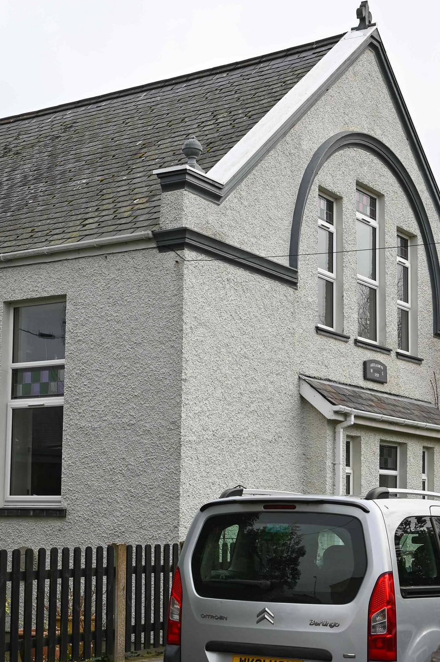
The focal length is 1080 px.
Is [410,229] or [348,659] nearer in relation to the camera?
[348,659]

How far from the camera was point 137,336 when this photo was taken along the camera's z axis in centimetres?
1220

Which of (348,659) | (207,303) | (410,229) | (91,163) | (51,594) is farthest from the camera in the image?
(410,229)

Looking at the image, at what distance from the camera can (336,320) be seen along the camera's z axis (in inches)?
598

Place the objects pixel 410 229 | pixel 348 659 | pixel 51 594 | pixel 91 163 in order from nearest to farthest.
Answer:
pixel 348 659
pixel 51 594
pixel 91 163
pixel 410 229

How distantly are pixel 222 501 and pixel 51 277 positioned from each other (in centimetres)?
647

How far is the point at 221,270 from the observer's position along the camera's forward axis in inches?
496

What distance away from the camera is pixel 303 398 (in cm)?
1398

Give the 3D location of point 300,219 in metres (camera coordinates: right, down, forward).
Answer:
(1.04, -1.45, 14.23)

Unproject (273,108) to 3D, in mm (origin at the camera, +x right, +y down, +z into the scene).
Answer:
(684, -2833, 14125)

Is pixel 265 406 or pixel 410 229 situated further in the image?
pixel 410 229

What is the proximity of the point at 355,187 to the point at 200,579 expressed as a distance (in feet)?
32.4

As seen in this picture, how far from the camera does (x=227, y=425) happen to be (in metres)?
12.5

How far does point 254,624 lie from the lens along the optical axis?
6.72 metres

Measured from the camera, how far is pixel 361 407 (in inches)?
555

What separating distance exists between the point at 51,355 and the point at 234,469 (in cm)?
269

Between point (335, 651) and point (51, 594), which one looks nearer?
point (335, 651)

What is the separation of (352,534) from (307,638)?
0.71 m

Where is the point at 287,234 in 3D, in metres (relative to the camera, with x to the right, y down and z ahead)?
(0.87, -1.24, 14.09)

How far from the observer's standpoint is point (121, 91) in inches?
677

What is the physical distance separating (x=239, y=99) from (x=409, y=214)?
3884mm

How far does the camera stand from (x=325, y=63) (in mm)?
15429

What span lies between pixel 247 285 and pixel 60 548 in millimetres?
4080
